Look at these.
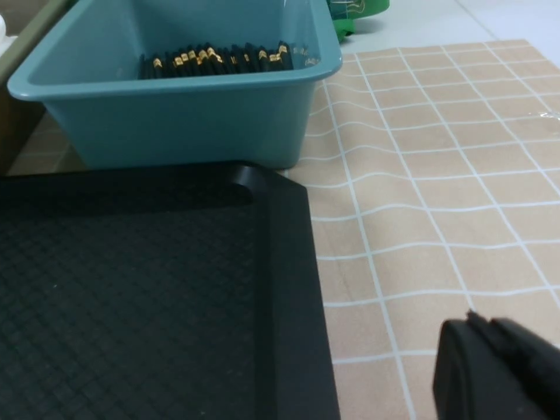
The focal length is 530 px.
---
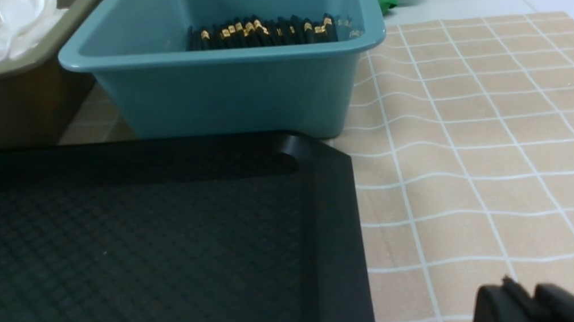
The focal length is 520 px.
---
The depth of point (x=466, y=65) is 51 cm.
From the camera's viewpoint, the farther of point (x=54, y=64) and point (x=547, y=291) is point (x=54, y=64).
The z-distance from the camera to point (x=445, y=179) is 36 cm.
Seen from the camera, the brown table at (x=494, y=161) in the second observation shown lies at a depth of 37 cm.
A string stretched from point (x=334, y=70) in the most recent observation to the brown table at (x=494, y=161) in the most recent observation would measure 14 cm.
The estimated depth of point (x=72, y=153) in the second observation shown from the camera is 41 cm.
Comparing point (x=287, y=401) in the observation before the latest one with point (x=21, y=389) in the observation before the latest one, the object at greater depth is point (x=21, y=389) in the observation before the latest one.
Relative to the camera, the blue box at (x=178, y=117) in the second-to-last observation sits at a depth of 37 cm.
